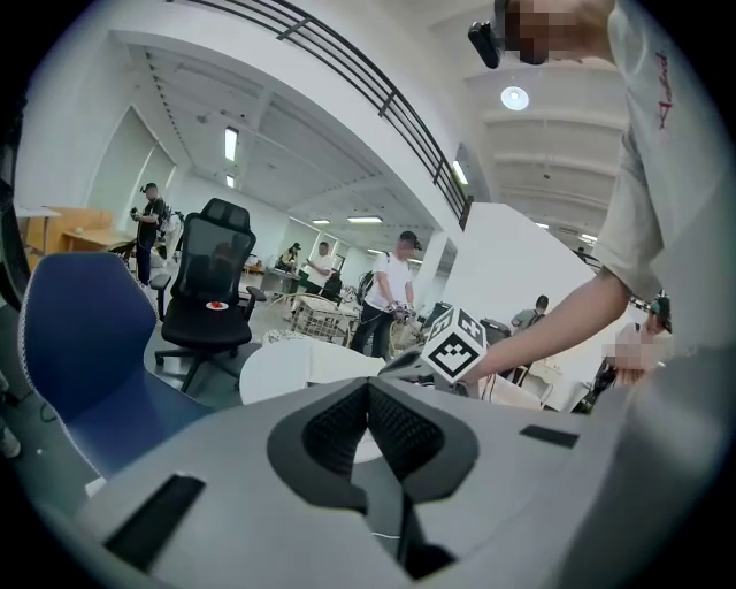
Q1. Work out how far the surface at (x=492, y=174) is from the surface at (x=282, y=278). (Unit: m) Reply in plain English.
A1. The 3D distance between the surface at (x=492, y=174) and the surface at (x=282, y=278) comes to 6.85 m.

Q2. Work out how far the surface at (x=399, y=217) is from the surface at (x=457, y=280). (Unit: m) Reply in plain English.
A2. The 3D distance between the surface at (x=399, y=217) and the surface at (x=457, y=280) comes to 1.96 m.

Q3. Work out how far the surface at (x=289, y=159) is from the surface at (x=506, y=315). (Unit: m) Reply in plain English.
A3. The 3D distance between the surface at (x=289, y=159) and the surface at (x=506, y=315) comes to 5.03 m.

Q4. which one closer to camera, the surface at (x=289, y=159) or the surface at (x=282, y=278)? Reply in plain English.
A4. Between the surface at (x=289, y=159) and the surface at (x=282, y=278), the one closer to the camera is the surface at (x=289, y=159).

